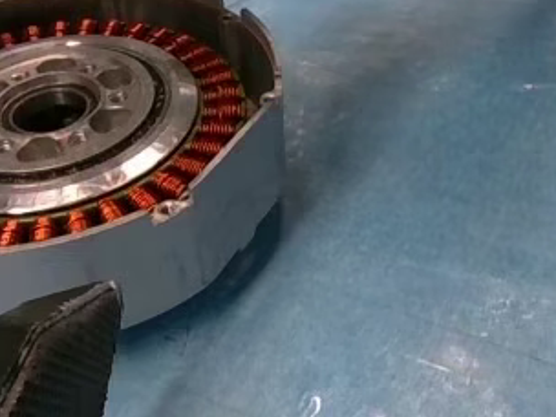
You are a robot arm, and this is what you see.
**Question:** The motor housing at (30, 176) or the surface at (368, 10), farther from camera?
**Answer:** The surface at (368, 10) is the farther one.

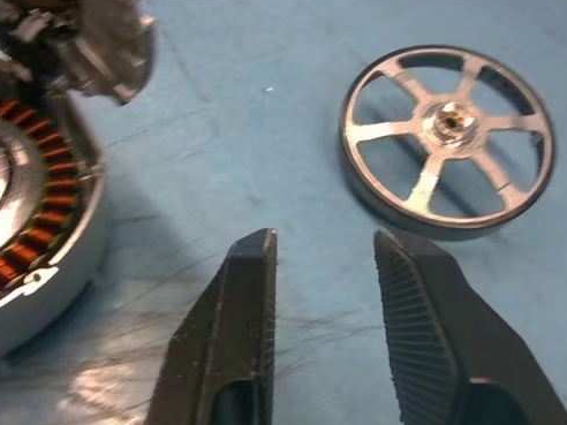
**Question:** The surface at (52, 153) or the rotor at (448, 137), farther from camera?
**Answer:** The rotor at (448, 137) is the farther one.

